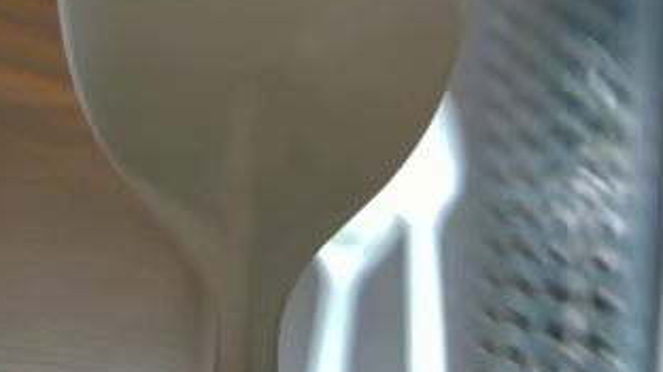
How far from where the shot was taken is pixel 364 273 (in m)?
0.28

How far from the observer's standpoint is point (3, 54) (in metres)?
0.25

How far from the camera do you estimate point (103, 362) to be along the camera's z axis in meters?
0.26

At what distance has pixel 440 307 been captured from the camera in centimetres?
29.2

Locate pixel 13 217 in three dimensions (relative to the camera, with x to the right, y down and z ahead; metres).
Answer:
(-0.120, 0.012, 0.247)

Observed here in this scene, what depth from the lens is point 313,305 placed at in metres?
0.28

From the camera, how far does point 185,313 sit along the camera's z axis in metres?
0.27

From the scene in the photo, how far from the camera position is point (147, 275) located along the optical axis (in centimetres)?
26.2

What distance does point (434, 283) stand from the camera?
0.29 m

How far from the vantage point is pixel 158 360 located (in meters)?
0.26

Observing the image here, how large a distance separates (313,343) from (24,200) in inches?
5.00

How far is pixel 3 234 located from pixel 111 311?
5.0 cm

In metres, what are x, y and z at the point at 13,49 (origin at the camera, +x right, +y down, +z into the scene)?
(-0.120, -0.052, 0.247)

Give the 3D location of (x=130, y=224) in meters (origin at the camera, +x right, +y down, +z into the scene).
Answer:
(-0.078, 0.015, 0.260)
